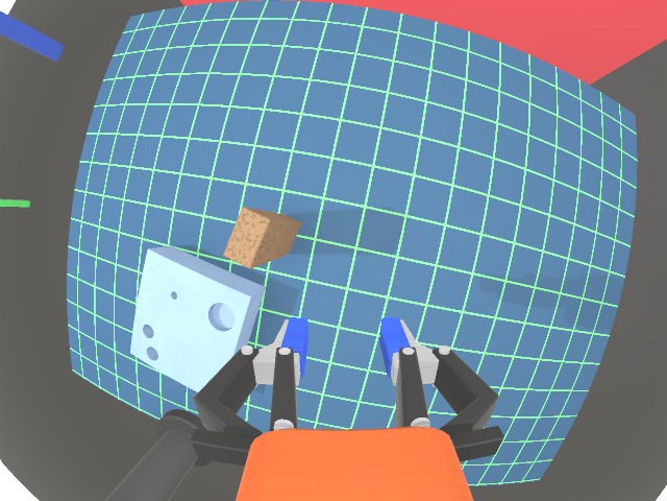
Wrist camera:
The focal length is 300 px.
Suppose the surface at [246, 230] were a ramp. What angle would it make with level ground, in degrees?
Approx. 0°.

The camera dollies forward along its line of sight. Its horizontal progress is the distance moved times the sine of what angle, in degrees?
Approx. 6°.

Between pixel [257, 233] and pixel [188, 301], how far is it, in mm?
Approx. 137 mm.

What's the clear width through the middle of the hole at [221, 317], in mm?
Approx. 28 mm.

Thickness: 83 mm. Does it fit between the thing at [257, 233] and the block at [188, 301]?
No.

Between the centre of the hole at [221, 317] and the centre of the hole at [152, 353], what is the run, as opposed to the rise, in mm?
Approx. 105 mm.

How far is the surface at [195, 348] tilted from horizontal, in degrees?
Approx. 0°.

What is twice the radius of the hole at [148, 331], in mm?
Approx. 16 mm.

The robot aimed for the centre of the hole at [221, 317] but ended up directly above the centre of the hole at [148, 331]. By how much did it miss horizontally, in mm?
Approx. 96 mm.

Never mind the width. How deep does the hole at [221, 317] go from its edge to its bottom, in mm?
Approx. 10 mm.

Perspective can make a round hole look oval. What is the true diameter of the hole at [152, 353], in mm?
Approx. 17 mm.

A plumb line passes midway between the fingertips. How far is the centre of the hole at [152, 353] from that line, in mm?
Approx. 226 mm.

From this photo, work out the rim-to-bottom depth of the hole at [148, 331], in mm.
Approx. 15 mm.

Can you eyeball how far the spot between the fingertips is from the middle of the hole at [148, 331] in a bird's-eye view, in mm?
Approx. 219 mm.

